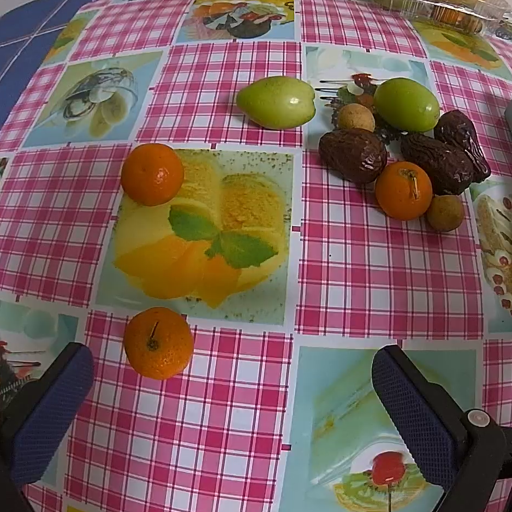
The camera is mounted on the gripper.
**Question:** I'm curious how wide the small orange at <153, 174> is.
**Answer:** 39 millimetres.

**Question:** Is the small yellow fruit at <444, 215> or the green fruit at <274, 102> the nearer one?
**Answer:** The small yellow fruit.

